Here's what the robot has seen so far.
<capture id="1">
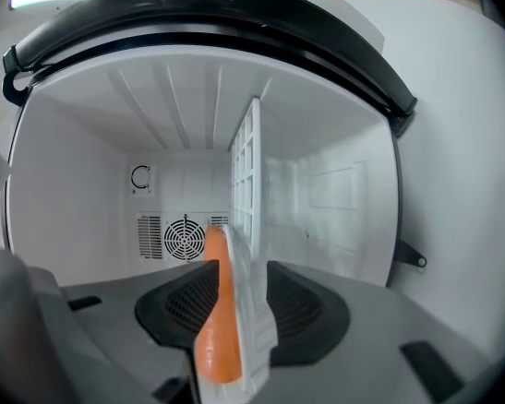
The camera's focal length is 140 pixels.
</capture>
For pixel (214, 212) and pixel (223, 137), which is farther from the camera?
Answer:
pixel (214, 212)
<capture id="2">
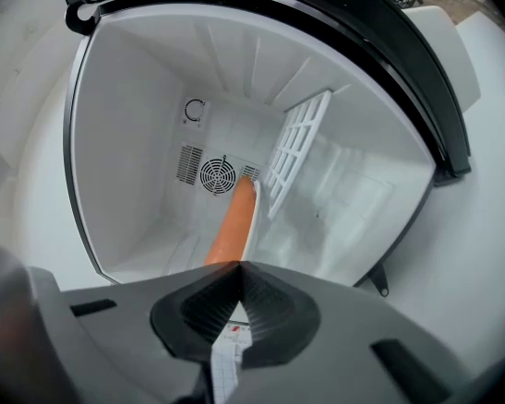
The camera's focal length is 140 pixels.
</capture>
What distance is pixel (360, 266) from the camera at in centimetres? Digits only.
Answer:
18.6
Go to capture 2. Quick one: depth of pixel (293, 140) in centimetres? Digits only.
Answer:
16.5
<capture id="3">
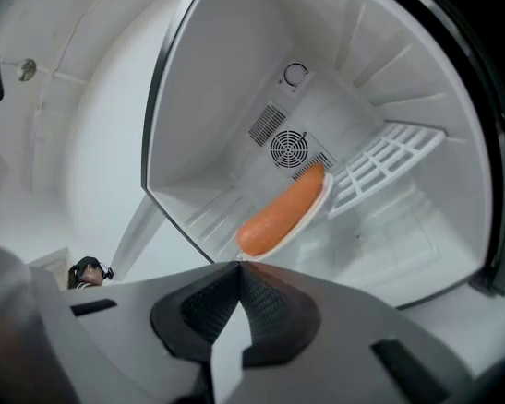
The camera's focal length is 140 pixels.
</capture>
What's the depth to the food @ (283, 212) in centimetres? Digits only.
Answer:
18.1
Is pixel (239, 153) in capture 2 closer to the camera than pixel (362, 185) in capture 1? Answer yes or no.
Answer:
no
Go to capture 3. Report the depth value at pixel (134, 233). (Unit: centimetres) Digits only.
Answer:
94.7
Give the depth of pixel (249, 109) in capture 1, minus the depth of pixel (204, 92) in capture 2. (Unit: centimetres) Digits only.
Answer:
-9.4
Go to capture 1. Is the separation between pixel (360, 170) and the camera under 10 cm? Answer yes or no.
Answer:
no
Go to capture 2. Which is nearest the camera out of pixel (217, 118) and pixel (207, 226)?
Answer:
pixel (217, 118)
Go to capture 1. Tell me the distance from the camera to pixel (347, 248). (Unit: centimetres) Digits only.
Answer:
19.9
